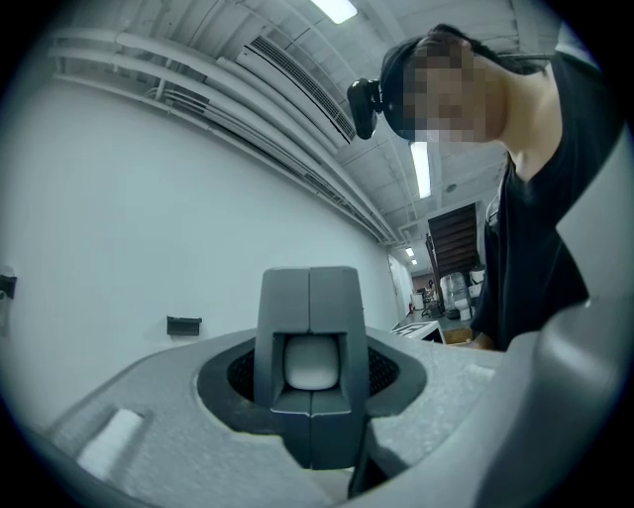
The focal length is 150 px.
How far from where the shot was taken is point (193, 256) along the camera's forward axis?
735 millimetres

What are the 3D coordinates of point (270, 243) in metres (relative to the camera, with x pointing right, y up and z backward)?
(-0.325, 0.057, -1.182)

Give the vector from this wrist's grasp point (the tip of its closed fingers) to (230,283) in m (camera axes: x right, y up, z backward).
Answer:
(-0.512, -0.150, -0.748)

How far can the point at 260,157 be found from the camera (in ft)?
4.023

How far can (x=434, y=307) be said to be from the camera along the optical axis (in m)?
2.976

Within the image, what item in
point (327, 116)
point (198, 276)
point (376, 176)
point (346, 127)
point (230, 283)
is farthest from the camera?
point (376, 176)

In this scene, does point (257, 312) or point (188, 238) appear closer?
point (188, 238)

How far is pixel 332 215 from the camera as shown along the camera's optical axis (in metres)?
2.100

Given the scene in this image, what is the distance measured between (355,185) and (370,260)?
5.238 feet

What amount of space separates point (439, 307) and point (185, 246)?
15.161 feet

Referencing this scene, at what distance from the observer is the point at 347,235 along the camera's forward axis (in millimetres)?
2281

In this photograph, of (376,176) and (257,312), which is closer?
(257,312)

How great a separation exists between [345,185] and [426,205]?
6.423 feet

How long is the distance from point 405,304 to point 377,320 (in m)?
2.349

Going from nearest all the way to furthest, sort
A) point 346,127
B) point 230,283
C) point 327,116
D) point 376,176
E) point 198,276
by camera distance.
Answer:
point 198,276
point 230,283
point 327,116
point 346,127
point 376,176

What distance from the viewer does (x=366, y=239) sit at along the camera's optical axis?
9.573 ft

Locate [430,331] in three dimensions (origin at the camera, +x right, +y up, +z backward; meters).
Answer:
(0.135, -0.092, -0.131)

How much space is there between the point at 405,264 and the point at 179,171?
18.031ft

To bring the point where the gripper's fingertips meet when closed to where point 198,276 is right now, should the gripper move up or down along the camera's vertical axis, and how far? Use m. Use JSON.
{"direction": "down", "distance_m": 0.092}

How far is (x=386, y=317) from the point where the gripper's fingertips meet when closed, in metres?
3.265

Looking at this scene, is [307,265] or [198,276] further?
[307,265]

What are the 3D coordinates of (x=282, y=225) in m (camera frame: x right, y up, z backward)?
(-0.258, 0.227, -1.334)

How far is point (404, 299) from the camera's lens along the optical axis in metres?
3.982

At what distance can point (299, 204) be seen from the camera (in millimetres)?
1612

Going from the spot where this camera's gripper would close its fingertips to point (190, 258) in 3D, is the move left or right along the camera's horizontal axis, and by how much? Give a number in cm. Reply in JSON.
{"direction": "left", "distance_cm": 69.5}

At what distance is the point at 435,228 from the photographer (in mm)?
2936

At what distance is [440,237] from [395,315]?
2.199 meters
